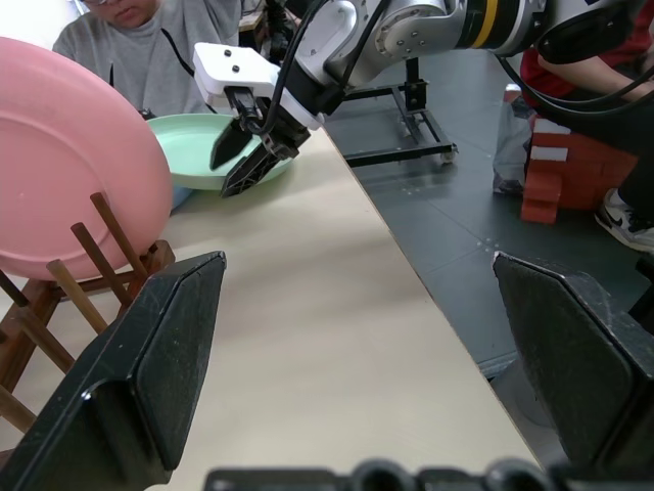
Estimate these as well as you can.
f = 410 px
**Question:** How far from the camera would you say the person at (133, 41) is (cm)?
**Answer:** 95.0 centimeters

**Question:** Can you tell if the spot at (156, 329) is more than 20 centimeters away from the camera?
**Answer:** no

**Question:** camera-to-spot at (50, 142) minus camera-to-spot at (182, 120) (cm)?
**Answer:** -26.9 centimeters

